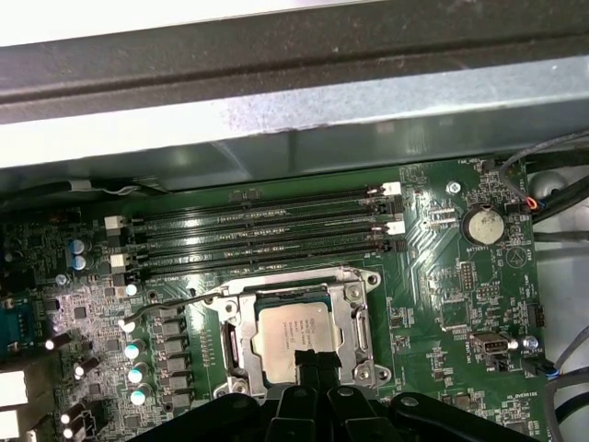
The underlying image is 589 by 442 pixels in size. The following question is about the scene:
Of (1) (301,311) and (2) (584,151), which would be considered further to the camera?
(2) (584,151)

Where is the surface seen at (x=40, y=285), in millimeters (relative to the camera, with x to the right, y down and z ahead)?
(-146, 35, 207)

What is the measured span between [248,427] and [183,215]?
0.432 ft

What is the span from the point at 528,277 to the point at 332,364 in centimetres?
14.2

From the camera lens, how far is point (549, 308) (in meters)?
0.22

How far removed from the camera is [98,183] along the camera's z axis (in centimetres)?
17.0

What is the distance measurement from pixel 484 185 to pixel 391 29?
0.583ft

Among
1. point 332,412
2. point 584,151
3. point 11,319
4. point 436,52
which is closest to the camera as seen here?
point 436,52

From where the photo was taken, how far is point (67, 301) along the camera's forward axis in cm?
20.7

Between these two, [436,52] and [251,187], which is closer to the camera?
[436,52]

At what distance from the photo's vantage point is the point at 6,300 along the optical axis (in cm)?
20.2

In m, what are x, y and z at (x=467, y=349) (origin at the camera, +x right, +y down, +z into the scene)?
(0.101, 0.072, 0.209)

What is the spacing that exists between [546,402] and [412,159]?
0.16 meters

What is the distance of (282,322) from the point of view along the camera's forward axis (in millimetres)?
199

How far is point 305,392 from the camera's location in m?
0.11

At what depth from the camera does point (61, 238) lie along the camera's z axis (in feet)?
0.68

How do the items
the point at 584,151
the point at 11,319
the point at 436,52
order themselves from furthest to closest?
the point at 584,151, the point at 11,319, the point at 436,52

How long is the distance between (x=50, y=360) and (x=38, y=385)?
0.046ft

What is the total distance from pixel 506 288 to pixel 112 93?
0.22 meters

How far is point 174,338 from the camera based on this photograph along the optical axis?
0.670ft

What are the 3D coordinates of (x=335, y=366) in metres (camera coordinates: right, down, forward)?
(0.015, 0.053, 0.137)

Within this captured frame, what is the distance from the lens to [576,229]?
225mm
